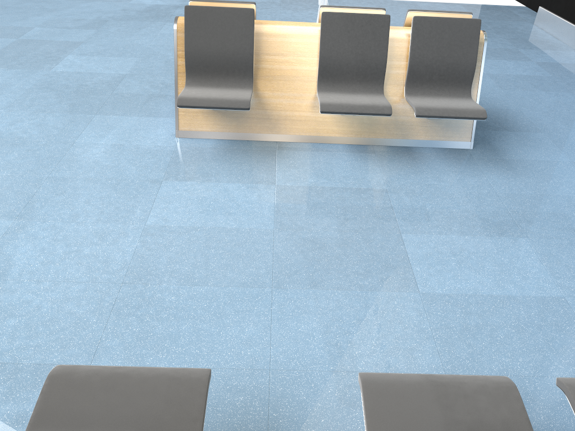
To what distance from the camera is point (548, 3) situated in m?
7.63

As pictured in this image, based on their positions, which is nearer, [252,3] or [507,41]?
[252,3]

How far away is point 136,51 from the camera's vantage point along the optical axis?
17.8ft

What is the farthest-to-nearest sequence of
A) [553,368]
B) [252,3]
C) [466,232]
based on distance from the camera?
1. [252,3]
2. [466,232]
3. [553,368]

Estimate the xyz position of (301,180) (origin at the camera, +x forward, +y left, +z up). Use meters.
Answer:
(3.33, -0.09, 0.23)

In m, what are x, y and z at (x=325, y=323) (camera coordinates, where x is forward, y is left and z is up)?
(2.29, -0.18, -0.50)

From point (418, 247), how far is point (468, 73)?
1597 mm

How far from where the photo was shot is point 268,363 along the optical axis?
2.10 meters

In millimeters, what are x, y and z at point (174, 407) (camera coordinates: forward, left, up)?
(1459, 332, -564)

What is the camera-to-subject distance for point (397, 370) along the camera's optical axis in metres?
2.10

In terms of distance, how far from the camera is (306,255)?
270 cm

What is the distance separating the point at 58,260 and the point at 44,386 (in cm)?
120

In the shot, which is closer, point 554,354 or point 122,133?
point 554,354

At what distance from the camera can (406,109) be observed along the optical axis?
148 inches

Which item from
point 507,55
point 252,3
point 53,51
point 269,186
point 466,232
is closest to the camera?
point 466,232

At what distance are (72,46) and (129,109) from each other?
1948 millimetres

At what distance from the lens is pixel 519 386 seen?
2.06 m

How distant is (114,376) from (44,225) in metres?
1.59

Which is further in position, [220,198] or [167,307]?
[220,198]

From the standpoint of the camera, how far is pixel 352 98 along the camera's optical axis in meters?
3.53

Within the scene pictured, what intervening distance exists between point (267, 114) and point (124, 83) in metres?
1.70

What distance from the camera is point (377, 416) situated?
4.81ft

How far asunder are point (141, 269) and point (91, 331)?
0.43 meters
